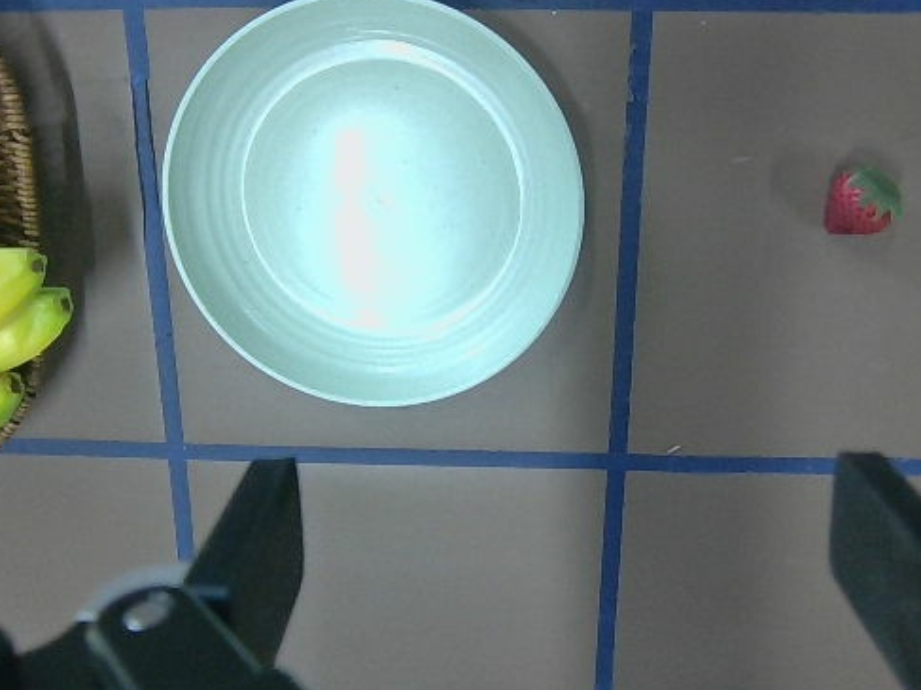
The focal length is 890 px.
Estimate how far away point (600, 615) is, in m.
0.50
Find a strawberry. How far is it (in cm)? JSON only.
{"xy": [867, 199], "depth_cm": 39.8}
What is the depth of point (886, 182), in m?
0.41
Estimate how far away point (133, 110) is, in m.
0.43
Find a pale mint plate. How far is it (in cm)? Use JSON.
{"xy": [375, 180], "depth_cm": 42.6}
